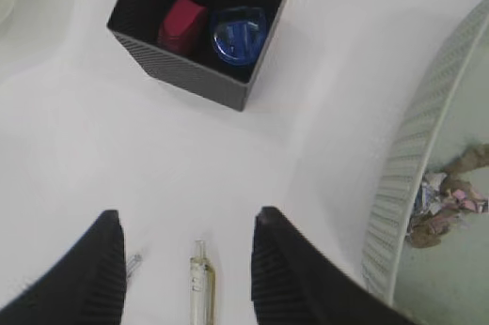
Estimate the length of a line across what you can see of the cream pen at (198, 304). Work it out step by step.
Actual size ≈ 1.5 cm
Opposite edges: (190, 304), (213, 304)
Size in pixels = 213 − 190 = 23 px
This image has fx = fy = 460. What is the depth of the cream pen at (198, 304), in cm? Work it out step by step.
Distance = focal length × actual size / size in pixels = 460 × 1.5 / 23 = 30.0 cm
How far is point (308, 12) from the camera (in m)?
0.315
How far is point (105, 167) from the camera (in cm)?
31.8
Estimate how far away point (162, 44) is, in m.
0.285
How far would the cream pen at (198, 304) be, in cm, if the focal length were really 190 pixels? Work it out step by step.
Distance = focal length × actual size / size in pixels = 190 × 1.5 / 23 = 12.4 cm
